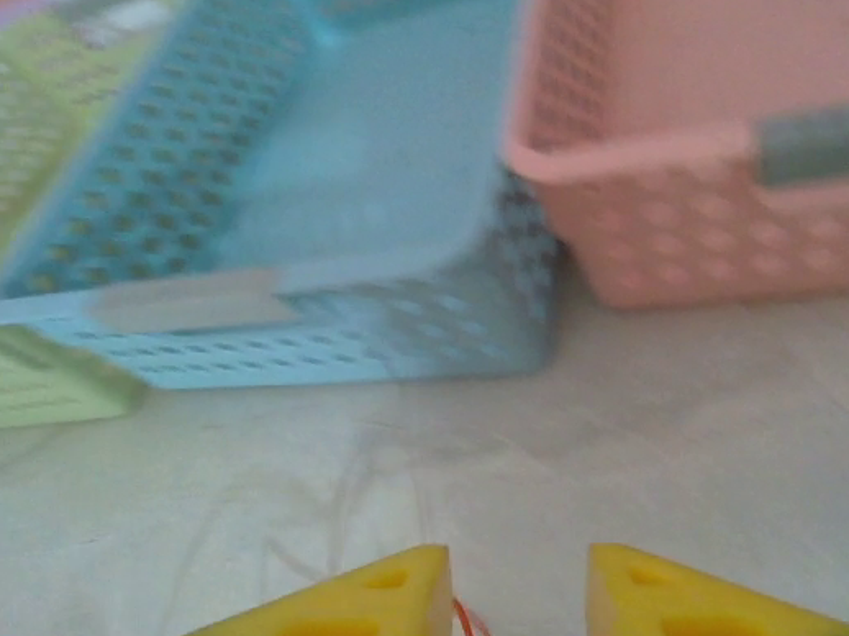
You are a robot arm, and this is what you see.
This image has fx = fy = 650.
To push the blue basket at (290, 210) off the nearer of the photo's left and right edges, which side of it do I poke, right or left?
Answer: right
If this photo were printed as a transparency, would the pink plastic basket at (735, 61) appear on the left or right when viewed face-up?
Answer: right
